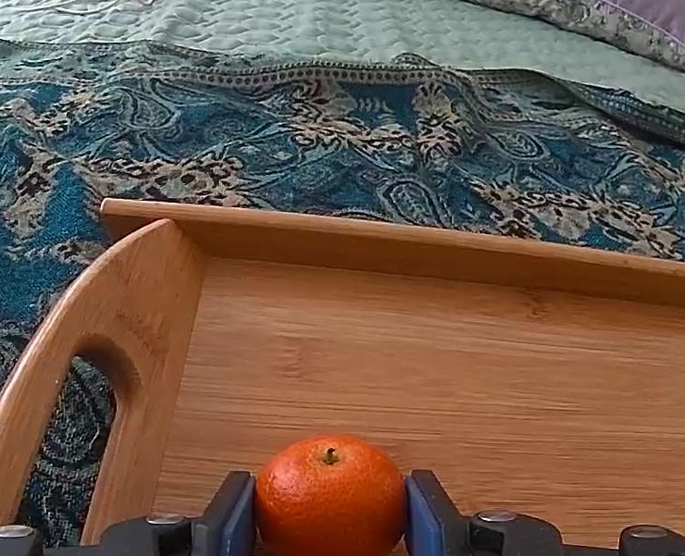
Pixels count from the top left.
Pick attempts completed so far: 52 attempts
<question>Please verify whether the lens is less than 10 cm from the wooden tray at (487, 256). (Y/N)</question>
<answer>N</answer>
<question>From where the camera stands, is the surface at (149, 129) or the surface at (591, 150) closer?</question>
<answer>Closer: the surface at (149, 129)</answer>
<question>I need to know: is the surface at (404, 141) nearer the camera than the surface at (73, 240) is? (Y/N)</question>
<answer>N</answer>
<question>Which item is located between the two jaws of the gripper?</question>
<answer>An orange mandarin.</answer>
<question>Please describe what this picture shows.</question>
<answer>The picture shows a gripper with an orange mandarin between its jaws, above a wooden tray that rests on a blue patterned cloth.</answer>
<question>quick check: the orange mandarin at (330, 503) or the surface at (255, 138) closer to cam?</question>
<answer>The closer one is the orange mandarin at (330, 503).</answer>
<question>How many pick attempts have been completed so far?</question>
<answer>A total of 52 attempts have been completed so far.</answer>
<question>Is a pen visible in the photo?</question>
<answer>No, there is not.</answer>
